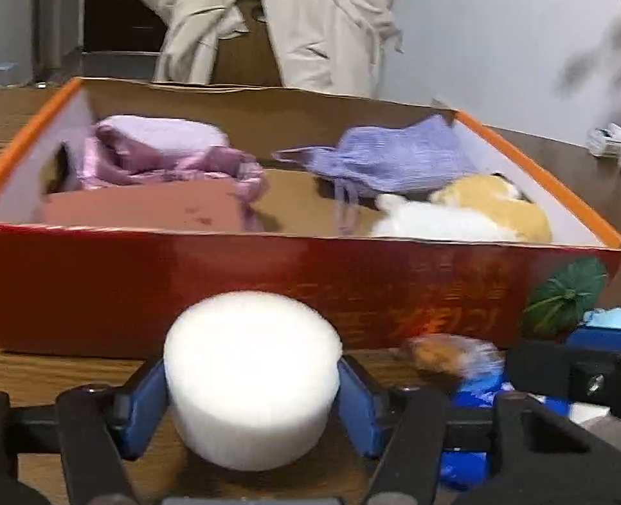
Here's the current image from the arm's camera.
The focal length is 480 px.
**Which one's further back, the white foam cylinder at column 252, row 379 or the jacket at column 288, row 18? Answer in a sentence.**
That's the jacket.

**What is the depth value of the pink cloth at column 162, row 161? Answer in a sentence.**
I'd estimate 275 millimeters.

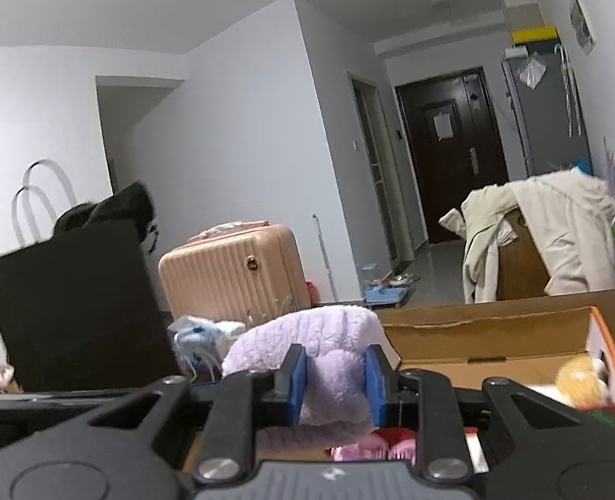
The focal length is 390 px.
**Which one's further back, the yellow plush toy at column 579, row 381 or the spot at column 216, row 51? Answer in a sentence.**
That's the spot at column 216, row 51.

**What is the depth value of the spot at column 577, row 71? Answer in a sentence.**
I'd estimate 2094 millimeters.

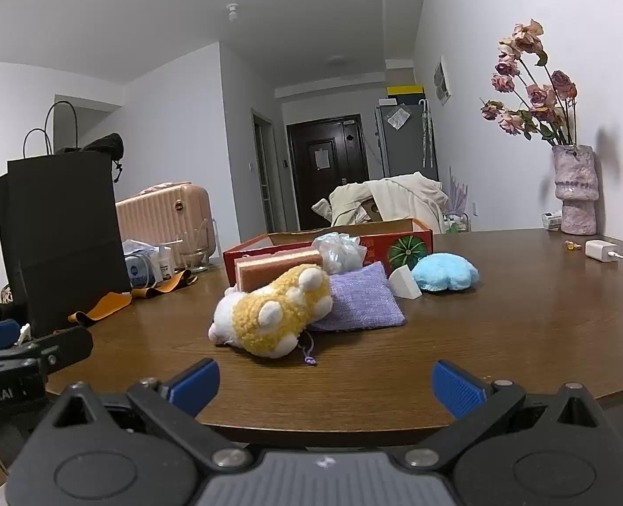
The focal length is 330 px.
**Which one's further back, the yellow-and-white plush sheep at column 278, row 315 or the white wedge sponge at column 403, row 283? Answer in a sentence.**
That's the white wedge sponge.

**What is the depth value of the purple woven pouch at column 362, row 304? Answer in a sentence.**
I'd estimate 325 millimeters.

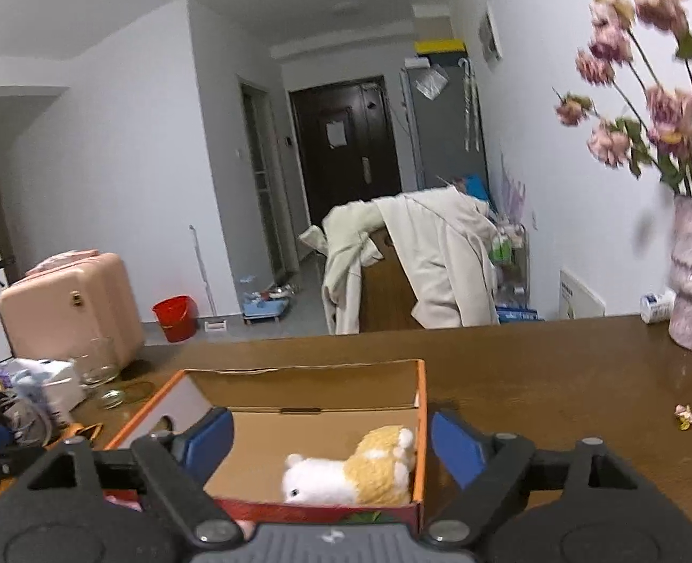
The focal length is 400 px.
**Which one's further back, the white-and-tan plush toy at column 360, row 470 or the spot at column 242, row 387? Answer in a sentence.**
That's the spot at column 242, row 387.

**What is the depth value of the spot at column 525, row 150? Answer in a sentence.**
I'd estimate 1754 millimeters.

